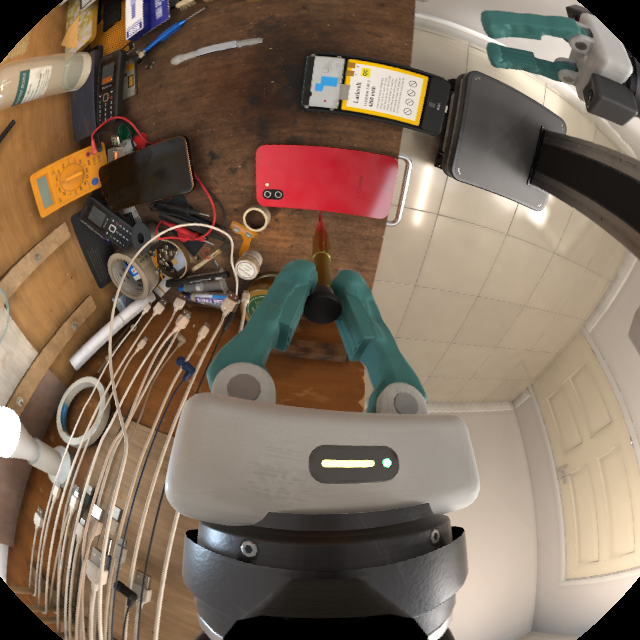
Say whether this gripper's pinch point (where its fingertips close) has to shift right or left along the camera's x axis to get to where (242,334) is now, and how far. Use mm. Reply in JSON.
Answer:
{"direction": "left", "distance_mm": 26}

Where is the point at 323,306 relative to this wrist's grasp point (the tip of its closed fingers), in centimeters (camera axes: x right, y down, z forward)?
(0.1, 1.3, -1.7)

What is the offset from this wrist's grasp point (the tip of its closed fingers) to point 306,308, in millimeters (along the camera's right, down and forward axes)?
(-7, 14, -16)

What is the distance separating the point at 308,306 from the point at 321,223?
0.089 meters

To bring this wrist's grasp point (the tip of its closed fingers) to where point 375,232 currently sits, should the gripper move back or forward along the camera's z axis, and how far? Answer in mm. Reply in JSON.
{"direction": "forward", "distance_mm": 167}

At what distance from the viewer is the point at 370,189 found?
0.245 meters

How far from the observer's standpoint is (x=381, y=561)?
0.078 feet

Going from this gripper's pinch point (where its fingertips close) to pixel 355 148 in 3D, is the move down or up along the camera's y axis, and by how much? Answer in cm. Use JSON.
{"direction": "up", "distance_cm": 16.6}

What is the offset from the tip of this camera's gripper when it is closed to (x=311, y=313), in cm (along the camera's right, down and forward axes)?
(-0.5, 1.6, -1.4)

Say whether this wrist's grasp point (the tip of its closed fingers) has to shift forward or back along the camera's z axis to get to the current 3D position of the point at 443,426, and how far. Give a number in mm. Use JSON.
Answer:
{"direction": "back", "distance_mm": 69}

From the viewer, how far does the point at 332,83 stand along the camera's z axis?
16.6 cm

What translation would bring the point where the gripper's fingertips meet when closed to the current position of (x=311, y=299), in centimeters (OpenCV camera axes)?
(-0.4, 1.0, -2.0)

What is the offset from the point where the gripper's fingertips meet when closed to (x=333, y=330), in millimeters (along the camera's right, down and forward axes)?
(20, 35, 264)

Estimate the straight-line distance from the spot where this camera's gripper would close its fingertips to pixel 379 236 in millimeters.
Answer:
204

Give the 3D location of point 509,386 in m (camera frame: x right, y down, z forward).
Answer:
(1.808, 0.635, 1.817)

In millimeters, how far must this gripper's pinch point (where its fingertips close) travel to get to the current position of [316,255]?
21

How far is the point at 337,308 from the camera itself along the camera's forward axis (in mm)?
106

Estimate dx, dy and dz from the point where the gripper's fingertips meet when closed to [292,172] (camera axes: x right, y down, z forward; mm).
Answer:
(-31, -145, 118)
